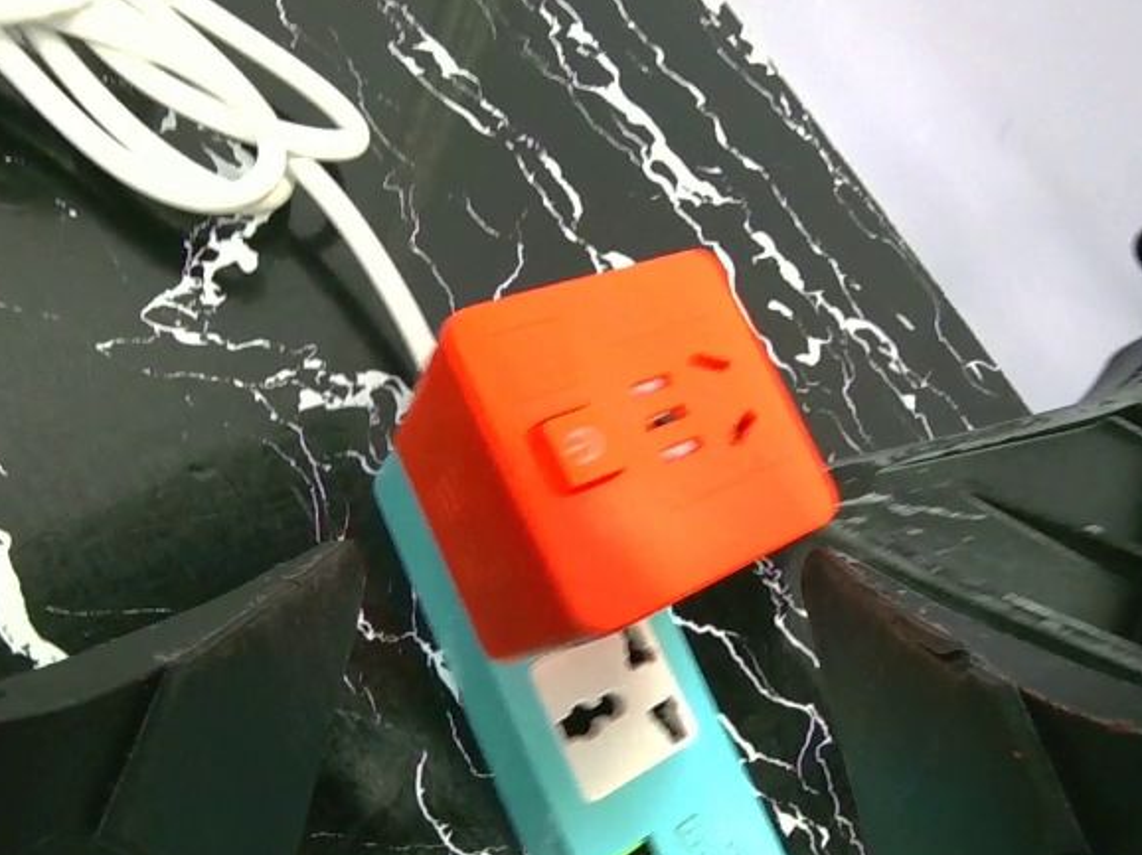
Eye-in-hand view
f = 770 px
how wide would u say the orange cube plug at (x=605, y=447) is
around 7.5 centimeters
